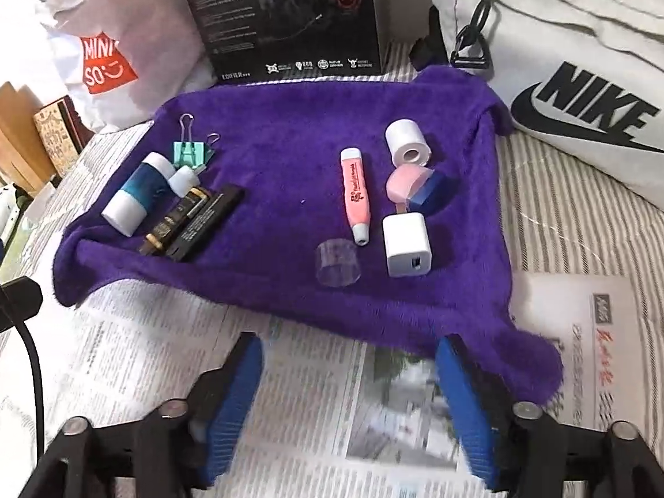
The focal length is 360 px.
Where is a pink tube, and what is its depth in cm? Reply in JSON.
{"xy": [355, 192], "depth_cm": 24.7}
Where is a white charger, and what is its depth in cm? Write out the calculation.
Position in the image: (407, 244)
Edges: (403, 213), (411, 276)
Apparent size = √((411 − 403)² + (276 − 213)²) = 64 px
True size ≈ 3.9 cm
Distance = focal length × true size ÷ apparent size = 360 × 3.9 ÷ 64 = 21.9 cm
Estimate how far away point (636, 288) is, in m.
0.189
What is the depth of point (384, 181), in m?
0.264
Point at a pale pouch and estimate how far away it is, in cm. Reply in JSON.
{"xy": [614, 59], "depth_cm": 17.1}
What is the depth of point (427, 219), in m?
0.239
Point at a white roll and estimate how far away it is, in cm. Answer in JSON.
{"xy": [406, 140], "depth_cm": 24.8}
